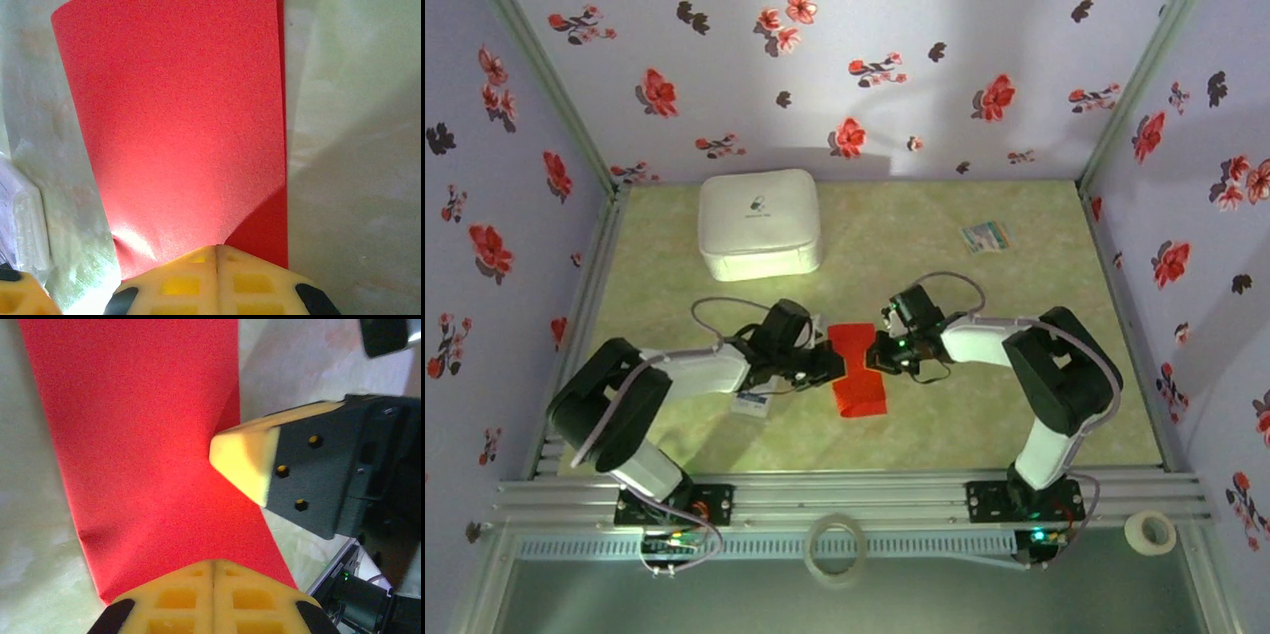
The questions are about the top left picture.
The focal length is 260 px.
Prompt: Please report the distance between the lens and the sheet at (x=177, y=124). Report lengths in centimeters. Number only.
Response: 8.8

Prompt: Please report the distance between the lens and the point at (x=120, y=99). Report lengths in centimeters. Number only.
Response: 10.3

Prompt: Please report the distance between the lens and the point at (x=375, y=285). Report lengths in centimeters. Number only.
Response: 6.3

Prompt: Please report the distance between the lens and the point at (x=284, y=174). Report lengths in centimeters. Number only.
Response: 7.0

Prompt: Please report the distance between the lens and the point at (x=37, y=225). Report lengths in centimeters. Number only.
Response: 21.0

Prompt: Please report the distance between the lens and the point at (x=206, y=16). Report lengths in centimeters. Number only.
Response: 7.0

